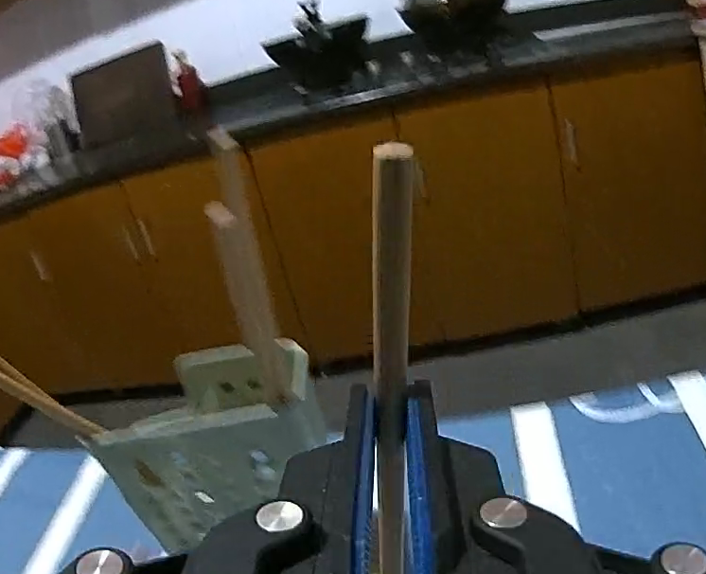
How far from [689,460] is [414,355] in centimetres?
134.3

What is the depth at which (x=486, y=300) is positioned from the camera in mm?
1566

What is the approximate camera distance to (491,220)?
145.3 cm

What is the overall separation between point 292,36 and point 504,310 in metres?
0.947

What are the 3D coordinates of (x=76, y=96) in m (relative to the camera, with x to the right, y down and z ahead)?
(-1.057, -0.701, 1.950)

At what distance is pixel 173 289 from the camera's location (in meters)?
1.647

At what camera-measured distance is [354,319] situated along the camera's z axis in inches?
64.39

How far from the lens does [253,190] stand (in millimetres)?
1484

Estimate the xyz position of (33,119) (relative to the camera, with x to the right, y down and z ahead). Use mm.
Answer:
(-1265, -632, 1983)

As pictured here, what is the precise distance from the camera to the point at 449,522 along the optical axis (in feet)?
0.256

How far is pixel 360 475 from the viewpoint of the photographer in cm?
9.2

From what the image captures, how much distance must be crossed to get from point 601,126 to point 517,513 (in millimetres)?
1421

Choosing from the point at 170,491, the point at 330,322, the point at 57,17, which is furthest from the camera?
the point at 57,17

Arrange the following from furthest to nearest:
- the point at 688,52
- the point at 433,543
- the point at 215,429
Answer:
the point at 688,52 → the point at 215,429 → the point at 433,543

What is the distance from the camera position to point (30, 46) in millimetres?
1940

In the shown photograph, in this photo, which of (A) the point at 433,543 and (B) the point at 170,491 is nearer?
(A) the point at 433,543

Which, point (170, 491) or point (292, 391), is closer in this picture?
point (292, 391)

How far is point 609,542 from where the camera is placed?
1.020 ft

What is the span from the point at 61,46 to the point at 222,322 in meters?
1.293

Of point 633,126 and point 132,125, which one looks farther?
point 132,125

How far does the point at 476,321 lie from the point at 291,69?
0.884 meters

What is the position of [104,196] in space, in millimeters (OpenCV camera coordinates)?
(-706, -247, 1537)

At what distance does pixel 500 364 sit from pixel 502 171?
1.716ft
